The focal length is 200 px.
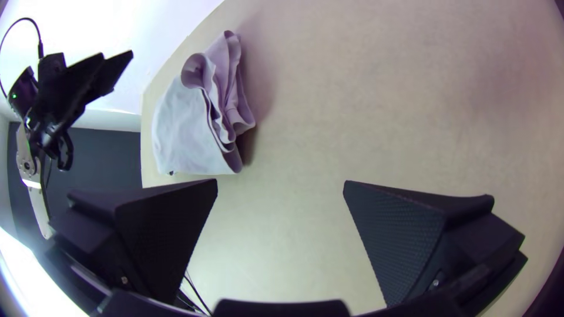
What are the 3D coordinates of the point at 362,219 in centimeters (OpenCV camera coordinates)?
(3.8, 4.0, 8.3)

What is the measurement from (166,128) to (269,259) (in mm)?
276

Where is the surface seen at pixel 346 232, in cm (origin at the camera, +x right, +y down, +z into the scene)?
(6.3, 9.5, 17.0)

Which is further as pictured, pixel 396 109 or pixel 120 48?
pixel 120 48

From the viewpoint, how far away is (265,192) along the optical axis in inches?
9.37

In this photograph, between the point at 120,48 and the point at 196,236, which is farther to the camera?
the point at 120,48

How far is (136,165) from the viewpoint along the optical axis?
141.8 cm

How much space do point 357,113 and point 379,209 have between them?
11.9cm

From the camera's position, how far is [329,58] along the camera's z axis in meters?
0.194

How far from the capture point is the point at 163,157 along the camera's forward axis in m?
0.340

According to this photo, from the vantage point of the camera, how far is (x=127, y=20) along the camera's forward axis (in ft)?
1.097

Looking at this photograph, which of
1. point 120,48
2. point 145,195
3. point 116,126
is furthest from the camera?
point 116,126

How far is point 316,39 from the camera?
205 millimetres

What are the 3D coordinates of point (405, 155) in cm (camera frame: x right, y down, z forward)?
(10.3, 1.8, 14.4)

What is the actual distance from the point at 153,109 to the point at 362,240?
0.703 meters

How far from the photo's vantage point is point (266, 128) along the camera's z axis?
24.3 cm

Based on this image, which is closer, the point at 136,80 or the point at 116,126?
the point at 136,80

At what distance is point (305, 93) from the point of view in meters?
0.211

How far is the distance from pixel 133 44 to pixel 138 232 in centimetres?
61.4

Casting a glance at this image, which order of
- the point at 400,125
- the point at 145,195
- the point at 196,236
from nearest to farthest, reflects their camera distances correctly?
the point at 145,195
the point at 196,236
the point at 400,125

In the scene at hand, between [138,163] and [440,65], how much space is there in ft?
6.342

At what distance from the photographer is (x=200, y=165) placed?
280mm

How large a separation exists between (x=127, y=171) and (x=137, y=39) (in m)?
1.431
